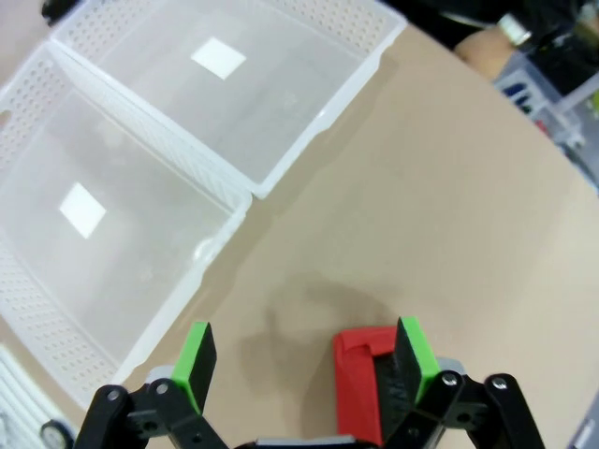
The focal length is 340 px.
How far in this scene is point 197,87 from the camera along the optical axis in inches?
12.25

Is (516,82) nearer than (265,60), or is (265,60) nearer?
(265,60)

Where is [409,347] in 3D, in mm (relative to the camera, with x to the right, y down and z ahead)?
(40, 42, 114)

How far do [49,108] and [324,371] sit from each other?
403 mm

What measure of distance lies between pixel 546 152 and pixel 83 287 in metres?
0.53

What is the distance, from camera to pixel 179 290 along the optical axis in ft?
0.71

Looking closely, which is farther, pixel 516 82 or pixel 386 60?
pixel 516 82

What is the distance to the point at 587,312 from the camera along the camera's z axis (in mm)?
307

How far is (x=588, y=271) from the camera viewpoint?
31.4 centimetres

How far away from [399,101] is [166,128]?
0.754 ft

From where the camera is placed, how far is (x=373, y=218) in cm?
30.6

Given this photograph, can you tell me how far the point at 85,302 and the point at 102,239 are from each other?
0.06 meters

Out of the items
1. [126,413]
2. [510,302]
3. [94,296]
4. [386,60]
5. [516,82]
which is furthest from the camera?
[516,82]

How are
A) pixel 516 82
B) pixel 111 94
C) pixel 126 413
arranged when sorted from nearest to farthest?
1. pixel 126 413
2. pixel 111 94
3. pixel 516 82

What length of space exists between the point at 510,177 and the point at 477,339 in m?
0.18

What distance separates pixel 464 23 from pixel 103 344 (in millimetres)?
609

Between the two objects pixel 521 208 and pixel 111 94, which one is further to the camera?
pixel 521 208

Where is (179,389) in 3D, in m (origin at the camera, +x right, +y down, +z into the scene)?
(-0.038, 0.050, 0.094)

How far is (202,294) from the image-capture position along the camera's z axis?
0.947 feet

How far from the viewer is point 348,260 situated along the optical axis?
0.984 ft

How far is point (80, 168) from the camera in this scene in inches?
11.51

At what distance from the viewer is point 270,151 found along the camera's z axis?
1.003 feet

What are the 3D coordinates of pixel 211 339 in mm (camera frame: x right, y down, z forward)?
(-37, 46, 136)
